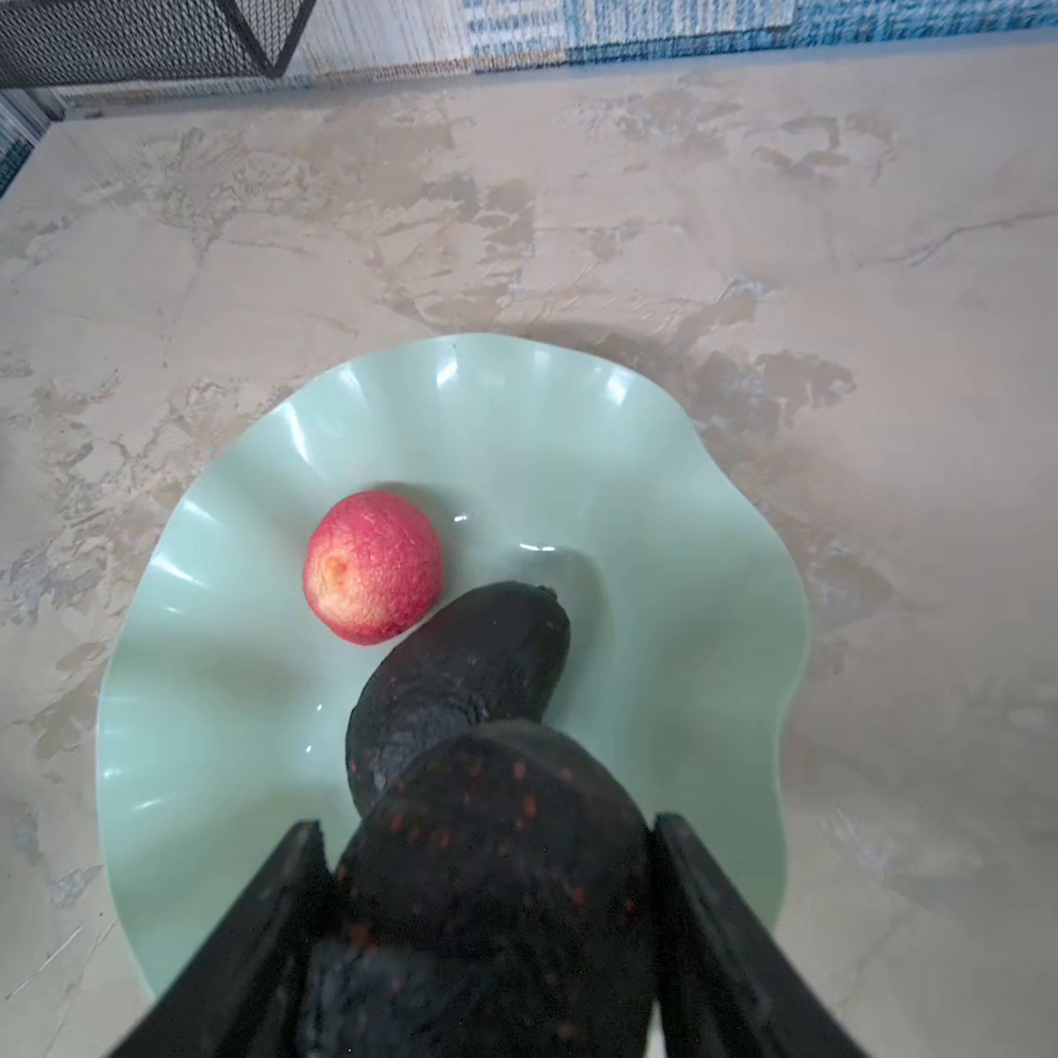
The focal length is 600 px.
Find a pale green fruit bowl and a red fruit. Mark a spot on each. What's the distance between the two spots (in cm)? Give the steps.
Pale green fruit bowl: pixel (567, 482), depth: about 22.6 cm
Red fruit: pixel (373, 575), depth: about 21.1 cm
Offset in the image plane: about 7.7 cm
Depth offset = 22.6 - 21.1 = 1.5 cm
Total distance = sqrt(offset in the image plane^2 + depth offset^2) = sqrt(7.7^2 + 1.5^2) = 7.8 cm
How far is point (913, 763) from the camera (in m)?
0.191
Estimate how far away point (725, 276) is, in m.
0.277
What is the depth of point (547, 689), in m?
0.198
